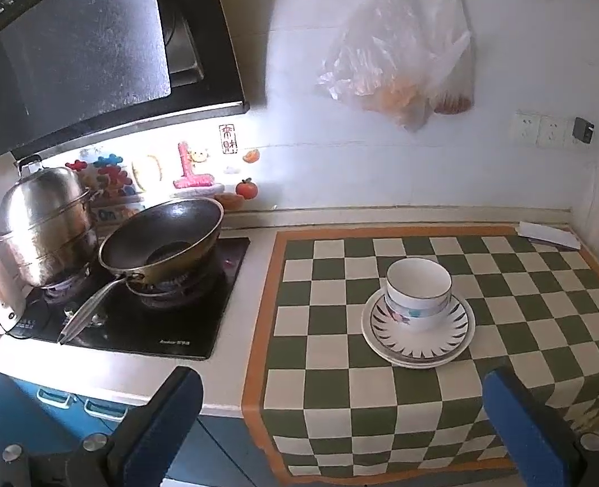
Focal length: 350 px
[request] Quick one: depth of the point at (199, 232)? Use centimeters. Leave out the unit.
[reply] 79.1
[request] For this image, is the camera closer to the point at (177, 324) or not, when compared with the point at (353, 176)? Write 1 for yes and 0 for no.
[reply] 1
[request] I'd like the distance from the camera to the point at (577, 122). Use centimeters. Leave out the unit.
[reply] 64.9
